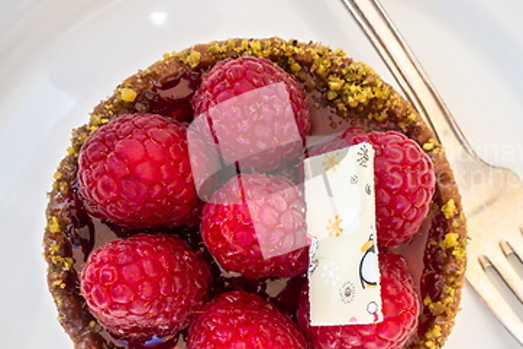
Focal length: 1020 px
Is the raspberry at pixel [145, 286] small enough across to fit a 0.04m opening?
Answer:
yes
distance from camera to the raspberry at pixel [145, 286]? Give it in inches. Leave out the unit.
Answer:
7.0
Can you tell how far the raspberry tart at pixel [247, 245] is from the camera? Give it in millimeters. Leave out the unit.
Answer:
179
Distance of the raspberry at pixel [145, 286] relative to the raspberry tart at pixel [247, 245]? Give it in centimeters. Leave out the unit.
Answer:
1.9
